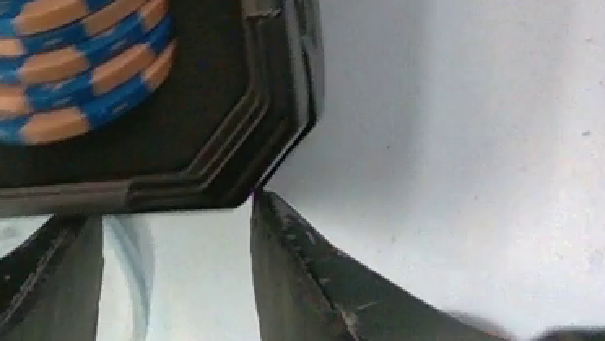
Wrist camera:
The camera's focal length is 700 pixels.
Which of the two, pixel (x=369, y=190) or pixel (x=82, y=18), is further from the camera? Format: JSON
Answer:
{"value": "pixel (x=369, y=190)"}
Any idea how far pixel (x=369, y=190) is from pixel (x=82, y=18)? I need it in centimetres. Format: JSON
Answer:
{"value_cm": 7.7}
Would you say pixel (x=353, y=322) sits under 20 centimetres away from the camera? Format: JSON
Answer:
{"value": true}
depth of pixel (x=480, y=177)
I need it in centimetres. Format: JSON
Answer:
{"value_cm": 14.9}
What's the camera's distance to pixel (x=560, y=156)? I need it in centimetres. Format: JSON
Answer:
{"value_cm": 14.7}
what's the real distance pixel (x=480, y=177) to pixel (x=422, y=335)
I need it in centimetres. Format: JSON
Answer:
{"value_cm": 7.5}
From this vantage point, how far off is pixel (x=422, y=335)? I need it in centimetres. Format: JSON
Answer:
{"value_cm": 7.9}
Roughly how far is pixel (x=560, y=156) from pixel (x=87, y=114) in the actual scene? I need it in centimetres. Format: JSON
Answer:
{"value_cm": 9.4}
